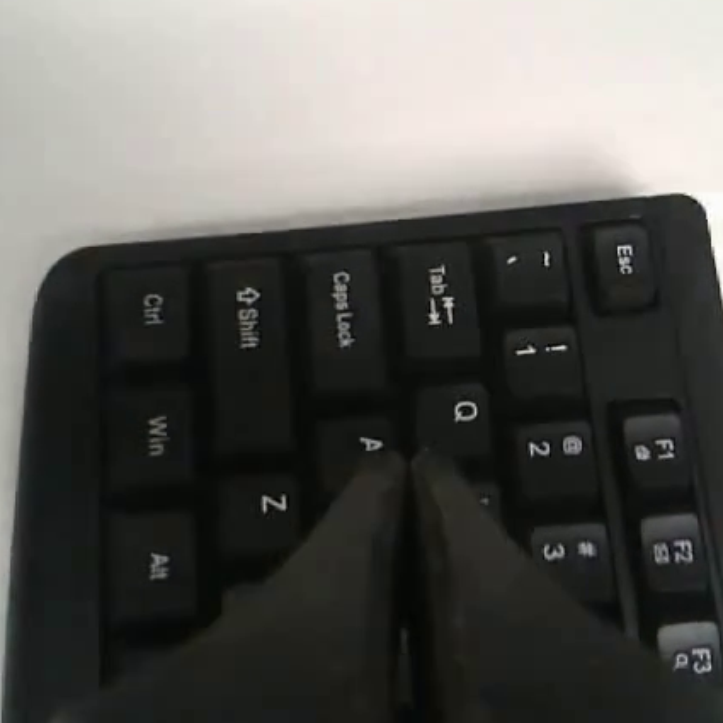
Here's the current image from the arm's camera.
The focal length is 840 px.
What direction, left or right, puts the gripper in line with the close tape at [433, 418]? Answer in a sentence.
I don't see any close tape in this image.

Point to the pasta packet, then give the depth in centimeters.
No pasta packet in view, so I can't say.

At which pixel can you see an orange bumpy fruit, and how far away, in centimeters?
I can't find the orange bumpy fruit in this picture.

